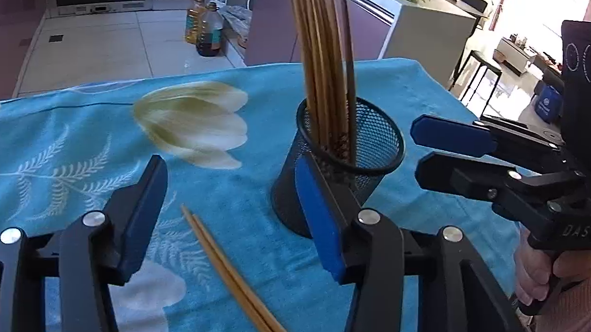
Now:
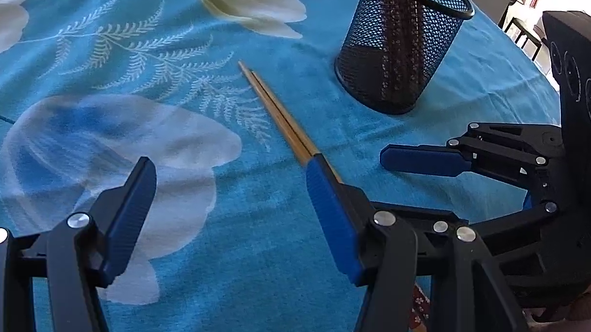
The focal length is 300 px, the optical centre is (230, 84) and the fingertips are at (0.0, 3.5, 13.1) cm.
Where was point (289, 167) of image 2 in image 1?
[226, 303]
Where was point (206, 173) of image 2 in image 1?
[158, 313]
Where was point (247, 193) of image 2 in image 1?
[192, 326]
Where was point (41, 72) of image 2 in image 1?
[9, 214]
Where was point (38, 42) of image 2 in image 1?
[1, 177]
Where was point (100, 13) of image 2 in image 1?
[54, 151]
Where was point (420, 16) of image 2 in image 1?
[349, 180]
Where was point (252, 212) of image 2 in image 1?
out of view
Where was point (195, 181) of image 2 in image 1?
[150, 319]
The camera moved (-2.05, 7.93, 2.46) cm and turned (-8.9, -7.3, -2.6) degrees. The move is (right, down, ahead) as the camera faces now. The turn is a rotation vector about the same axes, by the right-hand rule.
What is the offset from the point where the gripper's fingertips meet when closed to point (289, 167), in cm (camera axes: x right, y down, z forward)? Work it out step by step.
In image 1: (226, 303)
Lens distortion: too large to triangulate
Depth by eye ~ 16.7 cm
Right of the camera ~ 3.4 cm
Down from the camera ~ 4.8 cm
From the fingertips = (right, down, depth) - fingertips = (3.4, 4.8, 16.7) - (0.0, 3.5, 13.1) = (3.4, 1.3, 3.6) cm
If I closed now, would that point be between the fingertips? no
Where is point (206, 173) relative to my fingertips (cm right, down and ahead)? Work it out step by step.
In image 1: (158, 313)
Lens distortion: too large to triangulate
Depth by eye ~ 15.8 cm
Right of the camera ~ -1.3 cm
Down from the camera ~ 4.9 cm
From the fingertips = (right, down, depth) - fingertips = (-1.3, 4.9, 15.8) - (0.0, 3.5, 13.1) = (-1.3, 1.4, 2.7) cm
If I closed now, would that point be between the fingertips? no
